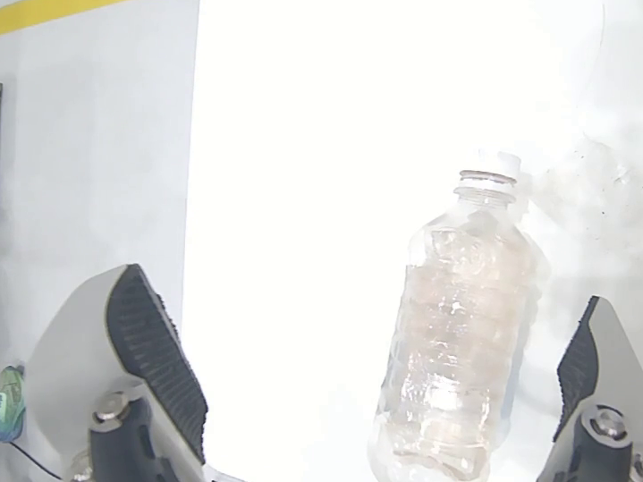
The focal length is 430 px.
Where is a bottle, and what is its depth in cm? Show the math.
Pixel: (470, 271)
Edges: (398, 315), (517, 340)
Size in pixels = sqrt((517 - 398)**2 + (340 - 315)**2) = 122 px
Real size ~ 6.3 cm
Depth = focal length * real size / size in pixels = 430 * 6.3 / 122 = 22.2 cm
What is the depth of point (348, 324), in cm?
29.0
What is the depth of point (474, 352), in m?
0.211
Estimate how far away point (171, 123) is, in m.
1.108
